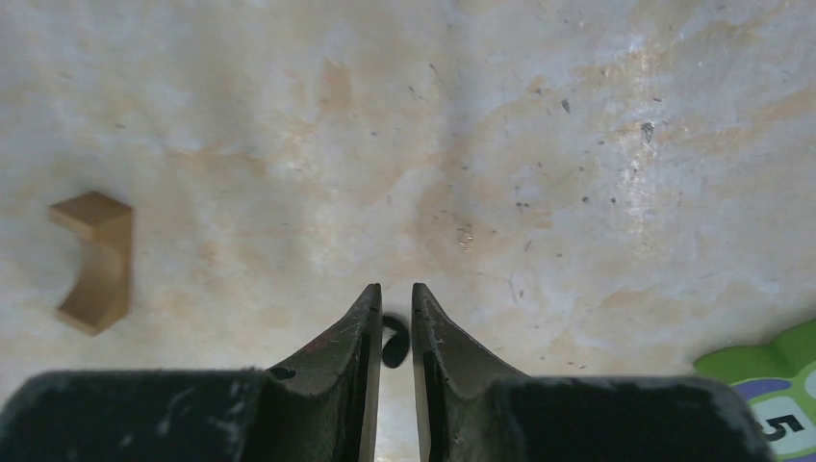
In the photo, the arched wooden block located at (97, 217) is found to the left of the gripper.
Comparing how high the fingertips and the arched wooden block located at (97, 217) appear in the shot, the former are lower.
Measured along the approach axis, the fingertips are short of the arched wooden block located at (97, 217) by 2.2 inches.
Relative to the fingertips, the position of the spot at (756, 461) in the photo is lower.
